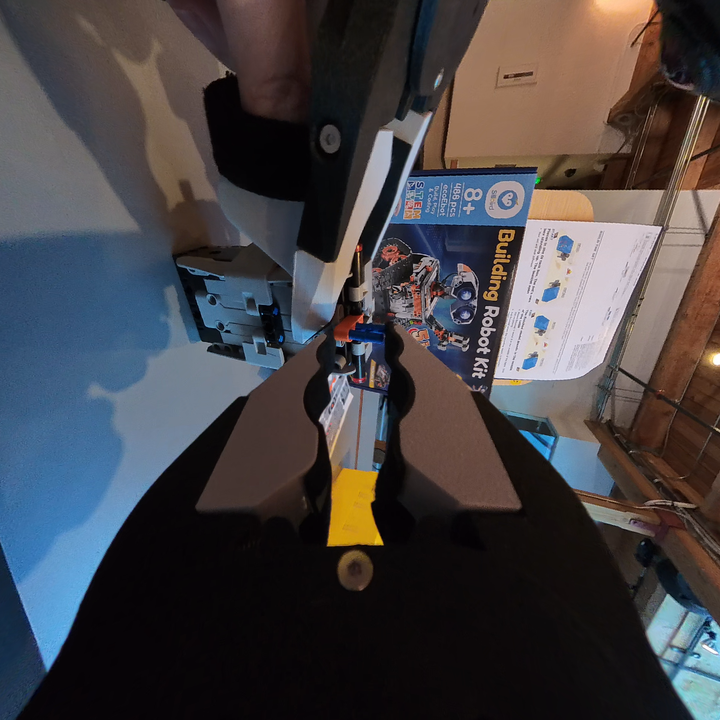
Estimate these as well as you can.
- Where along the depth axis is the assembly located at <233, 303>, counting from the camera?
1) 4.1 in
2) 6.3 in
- 2) 6.3 in
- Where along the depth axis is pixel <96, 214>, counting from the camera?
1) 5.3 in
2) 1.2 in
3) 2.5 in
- 1) 5.3 in
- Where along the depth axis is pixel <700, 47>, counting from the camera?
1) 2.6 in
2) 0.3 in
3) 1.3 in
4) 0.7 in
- 1) 2.6 in
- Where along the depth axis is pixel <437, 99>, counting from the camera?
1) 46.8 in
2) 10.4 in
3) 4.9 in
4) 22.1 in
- 3) 4.9 in
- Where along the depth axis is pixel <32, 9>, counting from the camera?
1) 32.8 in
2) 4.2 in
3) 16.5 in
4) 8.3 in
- 2) 4.2 in
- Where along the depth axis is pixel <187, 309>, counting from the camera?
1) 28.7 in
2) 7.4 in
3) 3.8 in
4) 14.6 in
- 2) 7.4 in
